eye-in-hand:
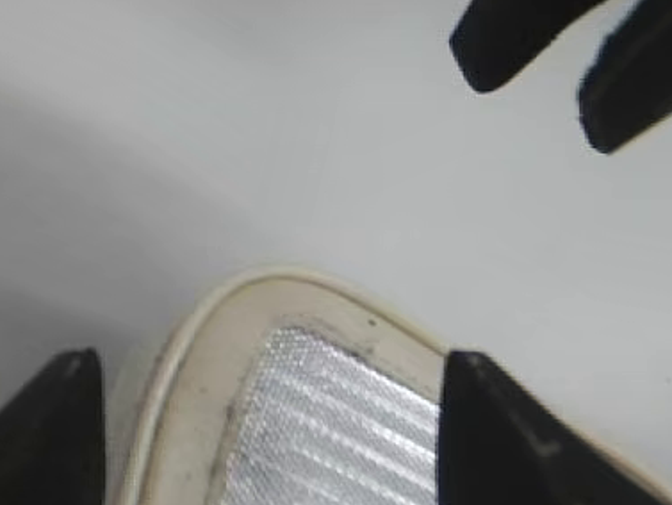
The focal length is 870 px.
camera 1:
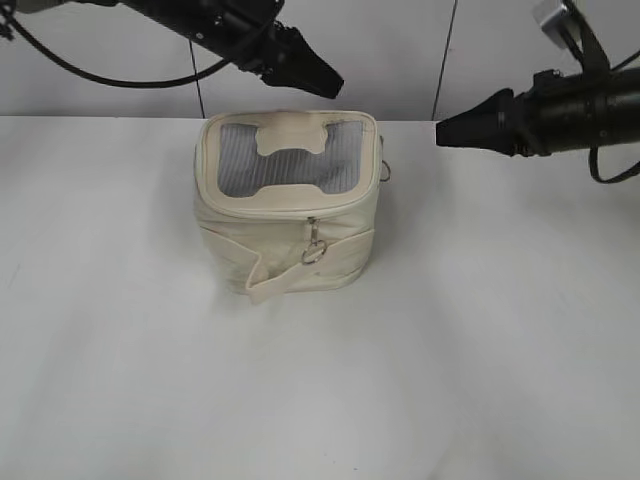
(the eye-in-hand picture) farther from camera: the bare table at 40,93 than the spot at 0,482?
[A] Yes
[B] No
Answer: A
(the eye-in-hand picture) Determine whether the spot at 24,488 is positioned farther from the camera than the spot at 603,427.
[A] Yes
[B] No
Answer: B
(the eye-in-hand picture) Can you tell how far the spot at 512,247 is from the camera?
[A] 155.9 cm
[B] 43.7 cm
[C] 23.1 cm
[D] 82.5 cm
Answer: B
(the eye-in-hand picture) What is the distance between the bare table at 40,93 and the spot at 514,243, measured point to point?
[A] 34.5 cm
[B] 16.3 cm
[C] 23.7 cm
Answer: C
